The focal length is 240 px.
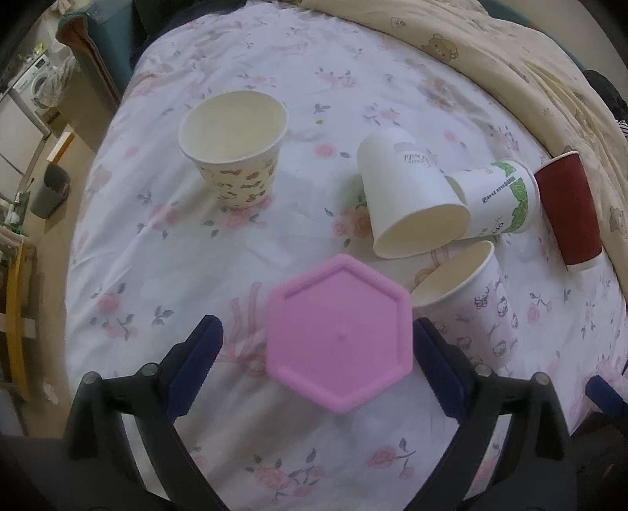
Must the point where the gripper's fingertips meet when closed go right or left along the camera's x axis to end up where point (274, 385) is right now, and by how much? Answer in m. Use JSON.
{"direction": "left", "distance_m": 0.027}

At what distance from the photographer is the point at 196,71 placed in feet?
0.775

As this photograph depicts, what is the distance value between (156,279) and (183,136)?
0.349 ft

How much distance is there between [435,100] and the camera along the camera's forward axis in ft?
0.824

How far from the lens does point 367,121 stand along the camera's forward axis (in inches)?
8.77

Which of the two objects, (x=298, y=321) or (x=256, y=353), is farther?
(x=256, y=353)

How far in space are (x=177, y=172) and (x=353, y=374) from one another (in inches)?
8.28

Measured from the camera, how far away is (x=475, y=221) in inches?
5.60

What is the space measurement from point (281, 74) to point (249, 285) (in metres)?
0.258

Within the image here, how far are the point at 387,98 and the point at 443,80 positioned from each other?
0.425ft

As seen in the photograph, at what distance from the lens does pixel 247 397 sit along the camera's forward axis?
13.5 cm

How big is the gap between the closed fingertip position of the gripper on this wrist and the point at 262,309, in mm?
44

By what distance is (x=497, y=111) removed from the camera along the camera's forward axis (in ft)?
0.787

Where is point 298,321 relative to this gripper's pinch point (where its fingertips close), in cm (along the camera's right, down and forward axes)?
(-0.5, -1.4, -5.8)

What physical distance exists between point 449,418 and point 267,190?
0.228m

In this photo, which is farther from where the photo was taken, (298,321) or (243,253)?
(243,253)

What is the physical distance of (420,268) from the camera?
0.175 metres

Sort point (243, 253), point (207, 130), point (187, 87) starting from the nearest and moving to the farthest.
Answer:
point (207, 130) → point (243, 253) → point (187, 87)

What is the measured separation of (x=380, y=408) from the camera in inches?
5.48

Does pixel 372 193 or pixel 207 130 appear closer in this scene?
pixel 207 130

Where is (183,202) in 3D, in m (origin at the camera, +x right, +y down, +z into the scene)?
(-0.110, -0.042, 0.177)

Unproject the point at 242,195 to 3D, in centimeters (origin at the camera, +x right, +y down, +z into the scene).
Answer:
(-5.2, -4.0, 16.2)

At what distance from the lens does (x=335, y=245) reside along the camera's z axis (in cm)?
17.5

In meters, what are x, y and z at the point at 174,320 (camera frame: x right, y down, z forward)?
(-0.101, 0.048, 0.147)

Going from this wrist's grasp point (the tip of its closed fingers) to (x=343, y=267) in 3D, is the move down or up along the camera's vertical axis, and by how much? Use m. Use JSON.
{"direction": "up", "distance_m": 0.030}

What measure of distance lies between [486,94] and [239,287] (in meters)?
0.443

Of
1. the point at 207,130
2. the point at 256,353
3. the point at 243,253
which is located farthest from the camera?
the point at 243,253
